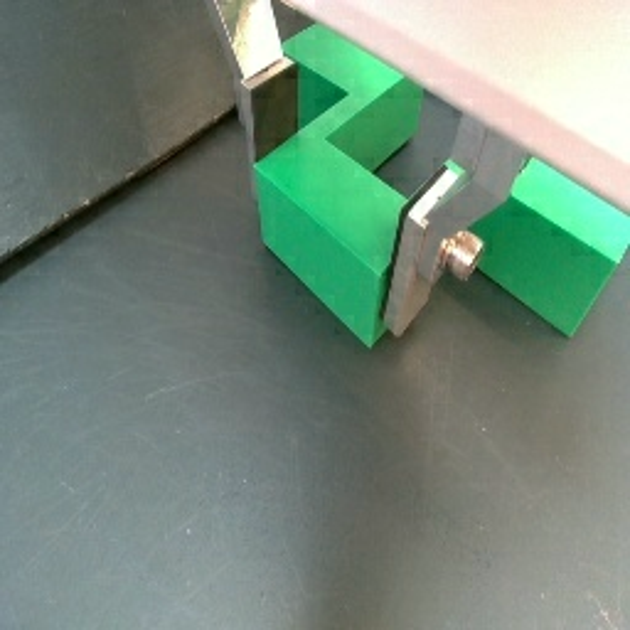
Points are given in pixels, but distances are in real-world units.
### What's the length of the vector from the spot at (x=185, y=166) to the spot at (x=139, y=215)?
3.4 centimeters.

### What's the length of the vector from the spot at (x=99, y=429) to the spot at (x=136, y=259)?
6.2 centimeters.

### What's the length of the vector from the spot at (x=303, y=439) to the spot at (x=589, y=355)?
10.5 centimeters.

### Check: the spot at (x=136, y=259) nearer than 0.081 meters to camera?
No.

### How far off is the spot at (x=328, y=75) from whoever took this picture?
19.6 centimeters.

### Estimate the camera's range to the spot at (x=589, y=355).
13.7 centimeters.

